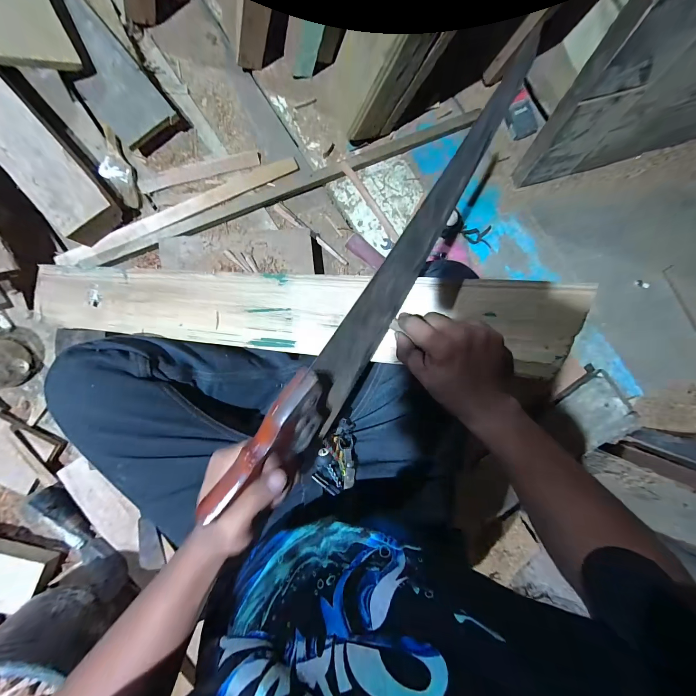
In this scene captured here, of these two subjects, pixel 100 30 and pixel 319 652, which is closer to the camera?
pixel 319 652

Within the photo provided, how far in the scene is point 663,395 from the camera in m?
0.645

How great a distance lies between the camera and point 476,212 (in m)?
0.650

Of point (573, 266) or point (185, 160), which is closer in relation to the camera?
point (185, 160)

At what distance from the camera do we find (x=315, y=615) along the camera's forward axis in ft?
0.796

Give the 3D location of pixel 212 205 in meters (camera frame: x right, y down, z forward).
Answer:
(-0.276, -0.292, 0.600)

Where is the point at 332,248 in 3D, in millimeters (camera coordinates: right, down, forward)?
(-33, -213, 628)

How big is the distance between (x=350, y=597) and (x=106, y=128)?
84.6 centimetres

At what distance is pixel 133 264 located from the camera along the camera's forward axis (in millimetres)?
578

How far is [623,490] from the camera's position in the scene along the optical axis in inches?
19.62

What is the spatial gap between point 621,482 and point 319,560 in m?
0.561

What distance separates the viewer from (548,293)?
307 millimetres

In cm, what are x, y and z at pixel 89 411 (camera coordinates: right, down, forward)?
(-31.6, 7.8, 35.8)

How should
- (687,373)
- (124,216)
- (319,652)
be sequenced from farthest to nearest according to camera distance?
(687,373)
(124,216)
(319,652)

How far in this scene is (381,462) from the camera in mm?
393

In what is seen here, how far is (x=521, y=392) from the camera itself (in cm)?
65.3

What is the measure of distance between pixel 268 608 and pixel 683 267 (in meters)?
1.069

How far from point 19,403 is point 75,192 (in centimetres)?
40.8

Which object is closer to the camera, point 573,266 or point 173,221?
point 173,221

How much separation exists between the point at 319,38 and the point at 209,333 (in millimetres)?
604

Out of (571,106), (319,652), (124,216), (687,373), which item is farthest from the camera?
(687,373)

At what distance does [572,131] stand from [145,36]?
83.2cm

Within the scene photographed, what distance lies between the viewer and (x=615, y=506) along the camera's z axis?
27.8 centimetres
